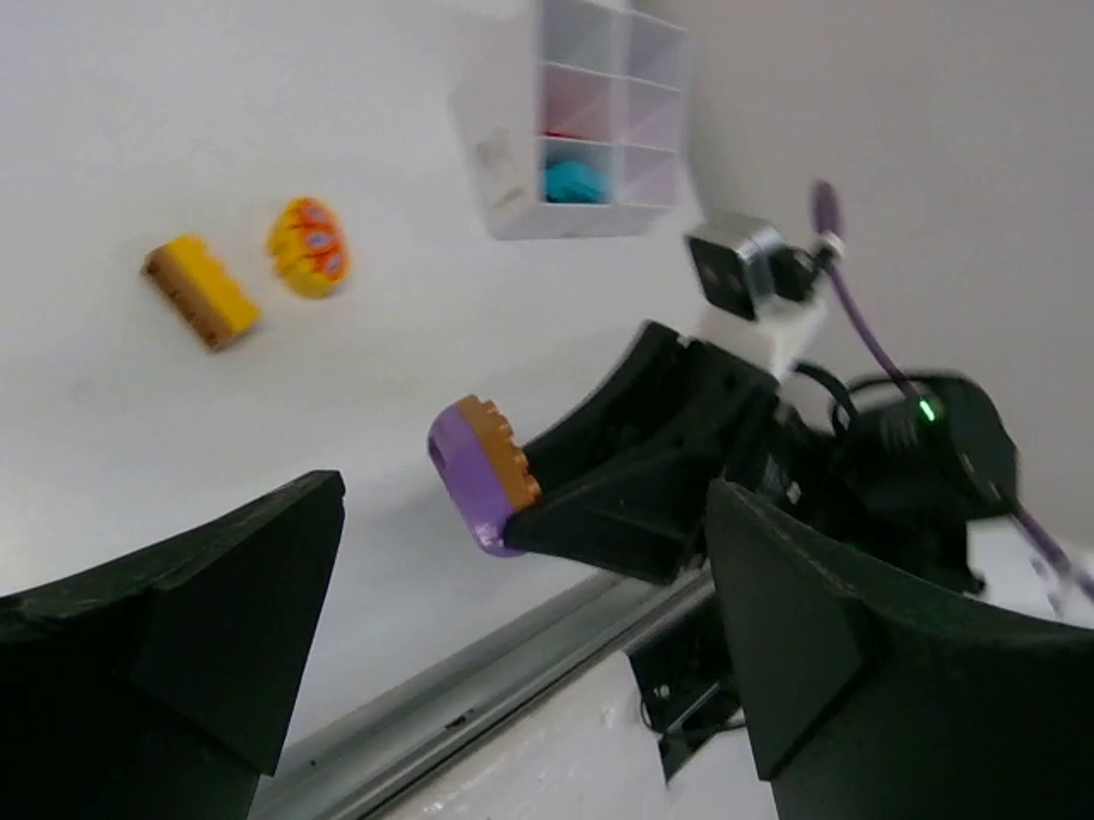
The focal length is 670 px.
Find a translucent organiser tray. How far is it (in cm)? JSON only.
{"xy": [578, 81], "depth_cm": 55.8}
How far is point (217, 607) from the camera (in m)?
0.095
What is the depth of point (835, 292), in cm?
76.4
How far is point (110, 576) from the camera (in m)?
0.086
